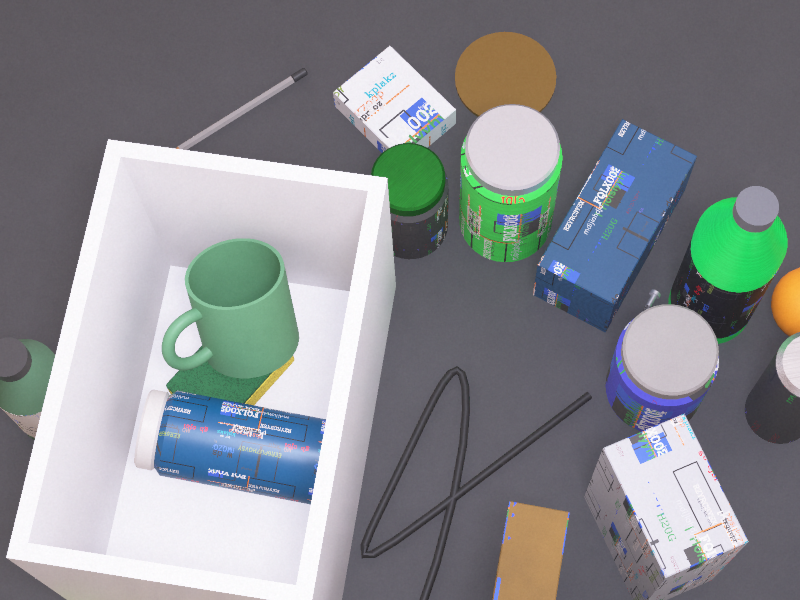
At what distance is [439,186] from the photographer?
122.7cm

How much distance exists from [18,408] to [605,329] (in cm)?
46.6

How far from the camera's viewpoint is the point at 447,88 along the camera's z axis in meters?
1.372

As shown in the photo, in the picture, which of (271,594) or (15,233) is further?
(15,233)

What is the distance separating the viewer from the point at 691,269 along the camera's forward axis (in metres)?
1.191

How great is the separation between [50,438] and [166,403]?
152 mm

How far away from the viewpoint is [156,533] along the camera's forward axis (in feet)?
4.087

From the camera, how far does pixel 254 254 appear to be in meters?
1.223

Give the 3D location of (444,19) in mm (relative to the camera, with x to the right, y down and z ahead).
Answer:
(39, -247, 1394)

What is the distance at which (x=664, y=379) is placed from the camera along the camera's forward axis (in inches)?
46.04

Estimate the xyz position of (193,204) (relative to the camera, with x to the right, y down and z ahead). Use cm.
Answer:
(-15.4, -7.1, 118.0)

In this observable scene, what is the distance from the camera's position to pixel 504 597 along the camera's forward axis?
3.465 ft

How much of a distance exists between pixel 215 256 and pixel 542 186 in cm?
25.6

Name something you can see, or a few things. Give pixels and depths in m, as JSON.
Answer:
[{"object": "jar", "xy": [230, 445], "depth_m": 1.176}]

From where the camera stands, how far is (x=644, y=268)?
1312mm

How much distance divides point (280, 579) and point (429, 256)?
0.961 feet

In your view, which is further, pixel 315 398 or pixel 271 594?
pixel 315 398

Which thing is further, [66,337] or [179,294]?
[179,294]
